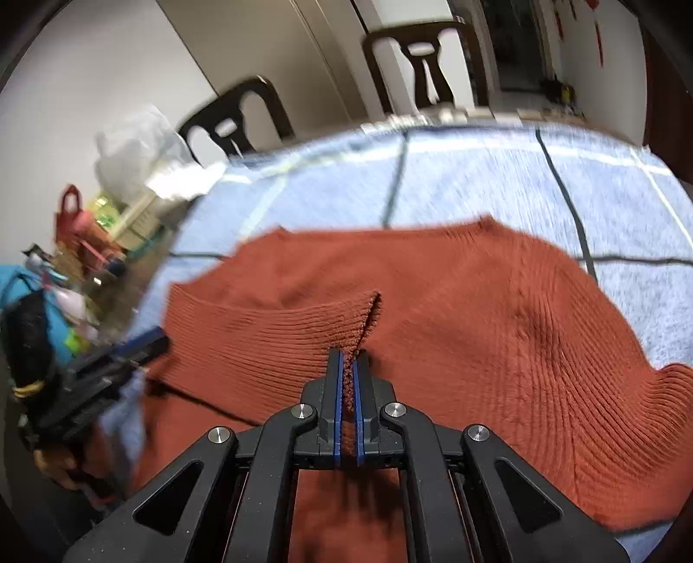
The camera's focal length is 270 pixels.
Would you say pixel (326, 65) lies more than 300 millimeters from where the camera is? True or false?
True.
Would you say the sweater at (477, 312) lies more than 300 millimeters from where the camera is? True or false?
False.
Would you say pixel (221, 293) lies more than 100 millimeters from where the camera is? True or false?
True.
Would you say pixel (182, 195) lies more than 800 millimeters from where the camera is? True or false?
False.
